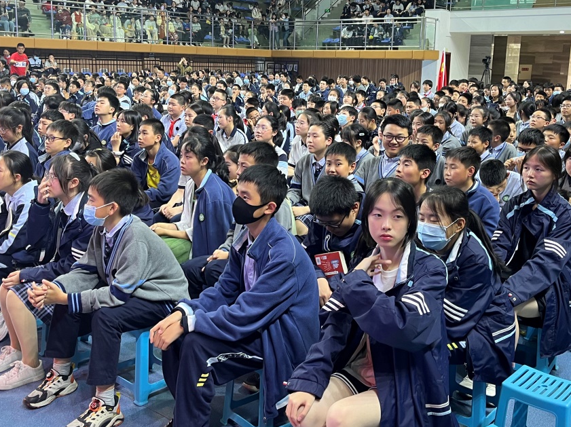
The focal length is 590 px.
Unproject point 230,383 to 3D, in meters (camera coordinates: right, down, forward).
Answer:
(-0.28, 0.86, 3.09)

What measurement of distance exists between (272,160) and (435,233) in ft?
5.35

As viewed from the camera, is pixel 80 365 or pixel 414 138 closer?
pixel 80 365

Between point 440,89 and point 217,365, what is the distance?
9.62 meters

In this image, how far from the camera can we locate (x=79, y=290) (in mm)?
3277

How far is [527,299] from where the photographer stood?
9.90 feet

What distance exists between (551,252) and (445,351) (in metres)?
1.06

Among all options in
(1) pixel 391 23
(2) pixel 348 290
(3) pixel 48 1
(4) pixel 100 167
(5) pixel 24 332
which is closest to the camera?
(2) pixel 348 290

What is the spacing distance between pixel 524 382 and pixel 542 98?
8.75 metres

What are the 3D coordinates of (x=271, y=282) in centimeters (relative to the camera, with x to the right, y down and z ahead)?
(-6, 31, 273)

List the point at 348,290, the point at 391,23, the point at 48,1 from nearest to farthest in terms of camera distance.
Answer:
the point at 348,290, the point at 48,1, the point at 391,23

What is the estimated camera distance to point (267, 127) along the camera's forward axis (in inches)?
226

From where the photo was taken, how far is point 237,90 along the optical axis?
11.8 meters

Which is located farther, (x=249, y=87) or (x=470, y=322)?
(x=249, y=87)

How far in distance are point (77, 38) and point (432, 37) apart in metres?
10.1

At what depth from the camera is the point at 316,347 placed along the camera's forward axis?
2484mm

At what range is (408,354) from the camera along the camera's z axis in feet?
7.54

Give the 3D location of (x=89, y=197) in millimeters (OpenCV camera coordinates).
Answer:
(-1040, -88, 3140)

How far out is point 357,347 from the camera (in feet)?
8.29

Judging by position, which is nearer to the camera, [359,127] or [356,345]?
[356,345]

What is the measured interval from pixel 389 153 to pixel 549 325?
224 cm

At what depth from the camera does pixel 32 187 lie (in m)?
3.97

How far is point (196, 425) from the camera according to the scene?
8.82 ft
